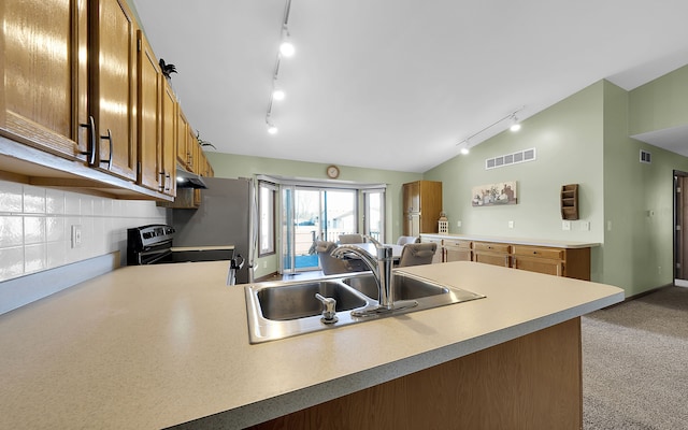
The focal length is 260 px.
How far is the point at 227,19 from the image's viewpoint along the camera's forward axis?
209cm

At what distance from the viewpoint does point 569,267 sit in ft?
10.0

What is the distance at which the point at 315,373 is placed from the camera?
54 cm

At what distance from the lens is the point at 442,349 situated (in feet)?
2.14

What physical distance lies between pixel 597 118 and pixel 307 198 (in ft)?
15.9

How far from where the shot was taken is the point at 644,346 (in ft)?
7.83

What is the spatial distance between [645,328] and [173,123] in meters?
4.77

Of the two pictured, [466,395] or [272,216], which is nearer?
[466,395]

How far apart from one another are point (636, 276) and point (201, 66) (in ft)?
19.9

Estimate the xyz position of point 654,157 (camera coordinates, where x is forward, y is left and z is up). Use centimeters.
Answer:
(392, -463, 86)

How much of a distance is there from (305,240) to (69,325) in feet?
16.8

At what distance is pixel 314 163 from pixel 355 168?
903 mm

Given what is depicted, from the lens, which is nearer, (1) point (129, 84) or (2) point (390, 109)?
(1) point (129, 84)

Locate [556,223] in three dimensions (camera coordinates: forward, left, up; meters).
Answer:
(3.73, -3.02, -0.11)

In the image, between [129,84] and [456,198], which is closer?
[129,84]

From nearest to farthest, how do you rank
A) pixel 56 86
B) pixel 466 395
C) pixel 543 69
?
1. pixel 56 86
2. pixel 466 395
3. pixel 543 69

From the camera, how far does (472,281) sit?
1327mm

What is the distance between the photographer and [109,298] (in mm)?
1038

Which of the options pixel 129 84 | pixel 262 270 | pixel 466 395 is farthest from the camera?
pixel 262 270

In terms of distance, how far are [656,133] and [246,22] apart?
512cm

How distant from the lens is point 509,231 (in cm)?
435

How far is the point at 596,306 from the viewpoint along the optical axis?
39.6 inches

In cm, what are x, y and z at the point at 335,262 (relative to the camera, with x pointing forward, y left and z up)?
(328, 10, -60)
